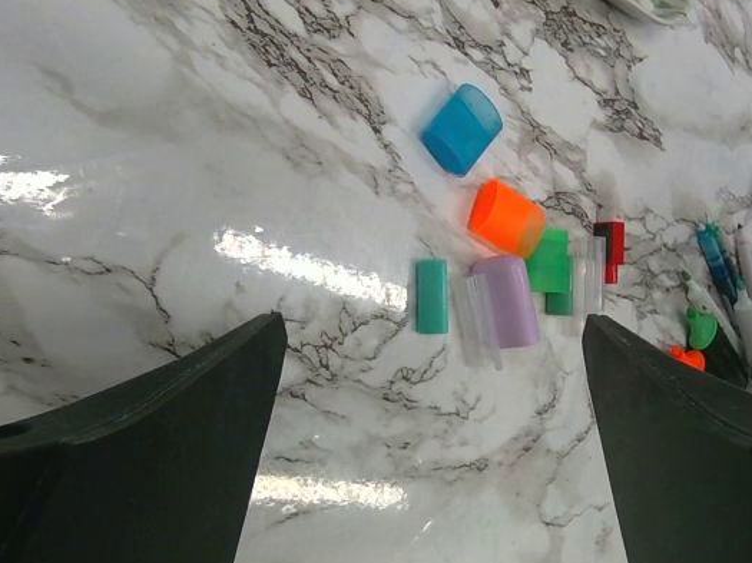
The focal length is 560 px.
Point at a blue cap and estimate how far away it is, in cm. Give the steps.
Location: (464, 126)
Edge pixels: (438, 161), (487, 98)
Size in pixels = √((487 − 438)² + (161 − 98)²) = 80 px
Physical size ≈ 3.4 cm
Depth = focal length × physical size / size in pixels = 560 × 3.4 / 80 = 23.8 cm
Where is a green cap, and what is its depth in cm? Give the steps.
Location: (430, 270)
Edge pixels: (432, 260), (432, 333)
Size in pixels = 333 − 260 = 73 px
Physical size ≈ 3.0 cm
Depth = focal length × physical size / size in pixels = 560 × 3.0 / 73 = 23.0 cm
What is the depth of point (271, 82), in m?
0.19
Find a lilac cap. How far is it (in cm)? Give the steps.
Location: (506, 272)
Edge pixels: (496, 257), (516, 346)
Size in pixels = √((516 − 496)² + (346 − 257)²) = 91 px
Physical size ≈ 4.0 cm
Depth = focal length × physical size / size in pixels = 560 × 4.0 / 91 = 24.6 cm
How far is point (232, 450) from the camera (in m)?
0.12
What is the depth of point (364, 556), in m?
0.22
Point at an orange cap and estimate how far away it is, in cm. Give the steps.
Location: (506, 217)
Edge pixels: (476, 200), (539, 239)
Size in pixels = √((539 − 476)² + (239 − 200)²) = 74 px
Physical size ≈ 3.4 cm
Depth = focal length × physical size / size in pixels = 560 × 3.4 / 74 = 25.7 cm
